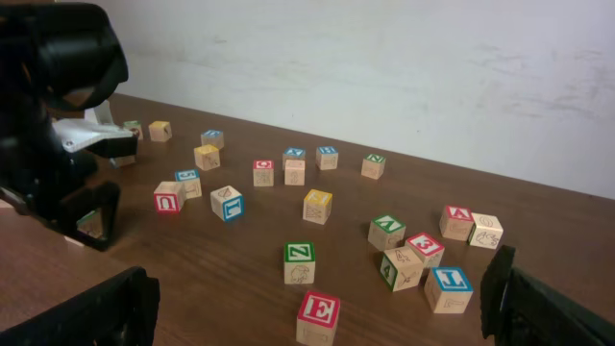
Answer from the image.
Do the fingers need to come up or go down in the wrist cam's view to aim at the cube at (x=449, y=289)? Down.
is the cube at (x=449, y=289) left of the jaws No.
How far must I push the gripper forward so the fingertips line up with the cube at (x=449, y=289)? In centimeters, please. Roughly 14.2 cm.
